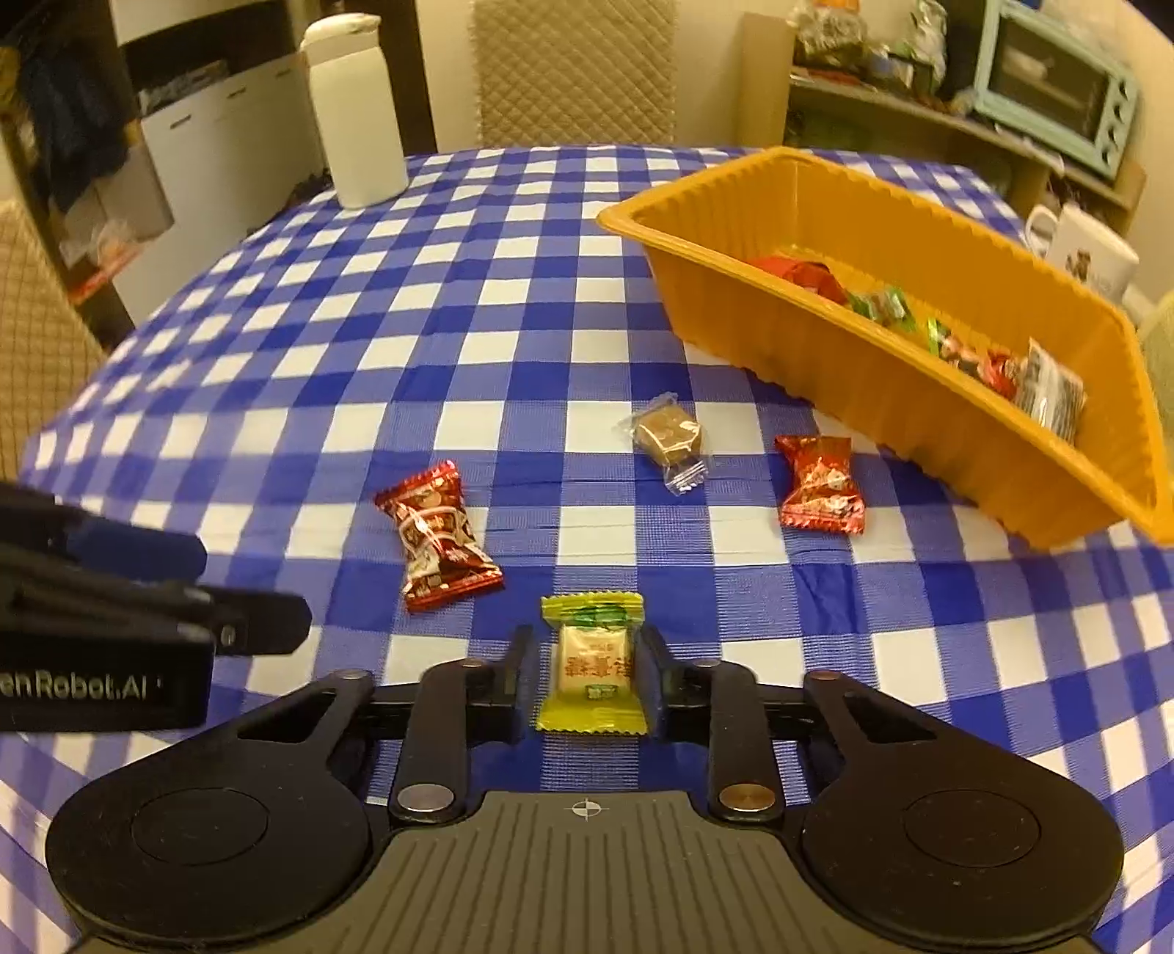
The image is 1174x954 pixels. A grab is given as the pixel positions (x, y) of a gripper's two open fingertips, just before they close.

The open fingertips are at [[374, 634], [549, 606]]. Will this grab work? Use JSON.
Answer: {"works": false, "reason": "misses"}

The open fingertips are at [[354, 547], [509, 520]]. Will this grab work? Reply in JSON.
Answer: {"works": true}

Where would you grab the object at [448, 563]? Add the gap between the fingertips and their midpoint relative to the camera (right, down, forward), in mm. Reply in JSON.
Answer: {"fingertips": [[360, 563], [516, 509]], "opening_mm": 61, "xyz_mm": [-54, 10, 195]}

